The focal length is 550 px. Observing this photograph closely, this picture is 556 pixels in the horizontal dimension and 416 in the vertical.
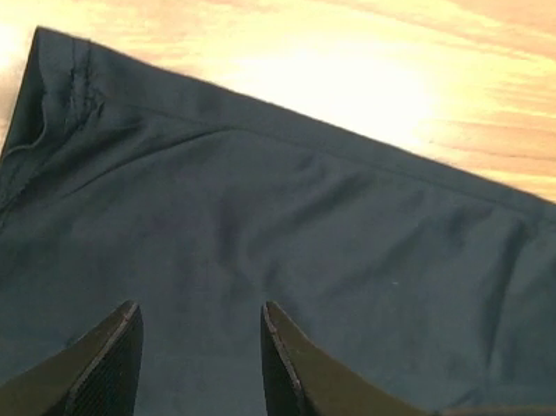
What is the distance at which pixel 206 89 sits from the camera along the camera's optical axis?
0.714 feet

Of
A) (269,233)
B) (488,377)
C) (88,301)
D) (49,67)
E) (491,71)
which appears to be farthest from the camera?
(488,377)

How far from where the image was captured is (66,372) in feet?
0.295

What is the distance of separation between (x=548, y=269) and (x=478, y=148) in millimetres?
85

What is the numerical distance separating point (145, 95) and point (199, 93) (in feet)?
0.071

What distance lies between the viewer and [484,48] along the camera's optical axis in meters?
0.266

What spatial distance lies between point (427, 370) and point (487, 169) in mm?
107

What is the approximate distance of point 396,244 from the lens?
267mm

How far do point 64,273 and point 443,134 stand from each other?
0.182m

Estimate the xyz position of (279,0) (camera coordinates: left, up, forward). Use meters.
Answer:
(0.000, 0.083, 0.224)

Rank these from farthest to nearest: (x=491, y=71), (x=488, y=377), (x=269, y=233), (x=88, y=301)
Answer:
1. (x=488, y=377)
2. (x=491, y=71)
3. (x=269, y=233)
4. (x=88, y=301)

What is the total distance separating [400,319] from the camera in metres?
0.275

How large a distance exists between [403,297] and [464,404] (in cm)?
8.2

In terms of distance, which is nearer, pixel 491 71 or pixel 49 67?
pixel 49 67

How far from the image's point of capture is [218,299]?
0.771 feet

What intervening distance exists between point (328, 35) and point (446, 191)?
3.76 inches

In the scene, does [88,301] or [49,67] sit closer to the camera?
[49,67]

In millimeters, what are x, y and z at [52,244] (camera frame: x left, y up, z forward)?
(88, -14, 204)

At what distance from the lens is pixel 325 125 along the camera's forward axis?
24.2 cm

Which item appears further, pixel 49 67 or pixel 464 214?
pixel 464 214

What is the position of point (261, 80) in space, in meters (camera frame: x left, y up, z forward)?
(0.007, 0.052, 0.227)

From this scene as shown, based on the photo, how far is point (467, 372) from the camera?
0.300m

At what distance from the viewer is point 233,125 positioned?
0.225m
